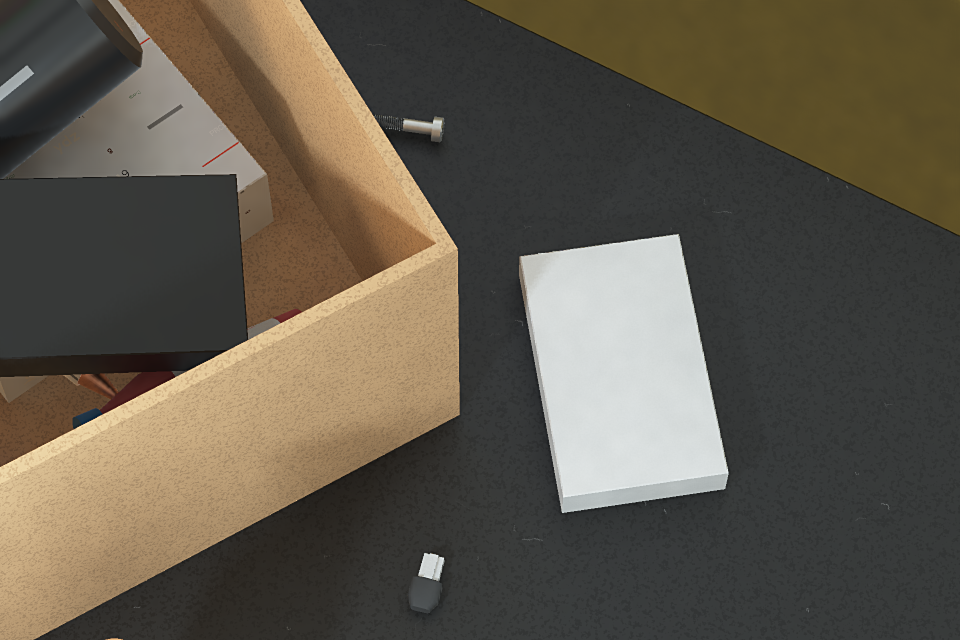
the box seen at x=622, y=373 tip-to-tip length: 0.5 feet
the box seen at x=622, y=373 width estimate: 0.3 feet
